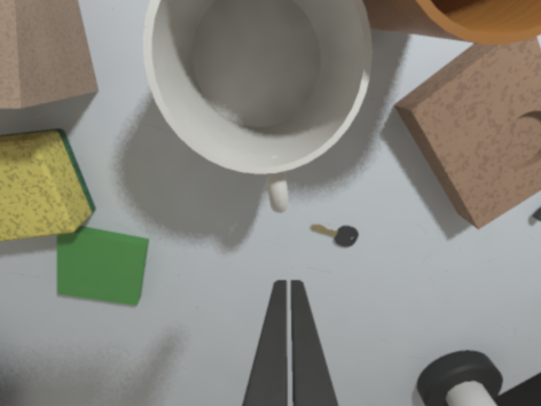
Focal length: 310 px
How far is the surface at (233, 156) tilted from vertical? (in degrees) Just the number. 0
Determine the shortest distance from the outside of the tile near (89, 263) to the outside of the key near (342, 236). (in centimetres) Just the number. 13
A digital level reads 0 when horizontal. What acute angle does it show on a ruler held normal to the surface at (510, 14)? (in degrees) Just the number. 7
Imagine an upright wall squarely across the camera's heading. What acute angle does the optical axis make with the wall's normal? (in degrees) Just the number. 64
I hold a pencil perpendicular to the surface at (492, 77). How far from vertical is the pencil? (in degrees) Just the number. 0
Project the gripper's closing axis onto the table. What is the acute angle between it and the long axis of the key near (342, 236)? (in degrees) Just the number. 23
